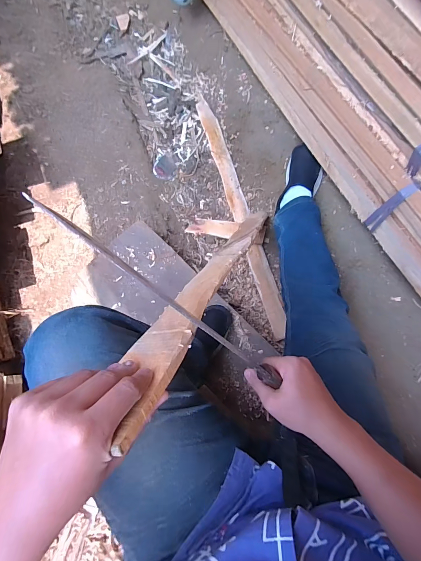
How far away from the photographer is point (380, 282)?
0.80 meters

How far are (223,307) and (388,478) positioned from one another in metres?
0.48

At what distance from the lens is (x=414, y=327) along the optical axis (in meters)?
0.77

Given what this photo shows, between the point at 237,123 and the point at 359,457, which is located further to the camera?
the point at 237,123

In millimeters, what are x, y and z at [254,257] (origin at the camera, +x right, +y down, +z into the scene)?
(139, -72, 948)

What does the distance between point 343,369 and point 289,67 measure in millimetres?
752

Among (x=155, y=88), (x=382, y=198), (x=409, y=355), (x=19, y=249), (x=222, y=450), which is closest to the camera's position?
(x=222, y=450)

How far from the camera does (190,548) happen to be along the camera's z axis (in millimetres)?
339

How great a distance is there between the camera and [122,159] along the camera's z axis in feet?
3.31

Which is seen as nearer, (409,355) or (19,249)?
(409,355)

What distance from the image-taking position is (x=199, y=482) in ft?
1.15

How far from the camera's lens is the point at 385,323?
0.79m

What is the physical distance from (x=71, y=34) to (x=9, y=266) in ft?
3.31

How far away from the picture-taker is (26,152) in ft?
3.43

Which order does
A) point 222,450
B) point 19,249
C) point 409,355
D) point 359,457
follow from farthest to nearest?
point 19,249, point 409,355, point 222,450, point 359,457

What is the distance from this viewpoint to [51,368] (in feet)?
0.97

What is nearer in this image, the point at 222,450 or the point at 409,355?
the point at 222,450

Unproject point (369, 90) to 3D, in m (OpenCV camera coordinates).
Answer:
(0.332, -0.397, 0.622)

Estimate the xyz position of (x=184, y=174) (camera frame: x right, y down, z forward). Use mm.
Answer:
(-91, -372, 1045)

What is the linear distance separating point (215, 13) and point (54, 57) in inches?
26.97

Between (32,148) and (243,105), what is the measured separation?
2.456 feet

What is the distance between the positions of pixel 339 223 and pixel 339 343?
445mm

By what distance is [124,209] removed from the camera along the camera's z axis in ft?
3.19
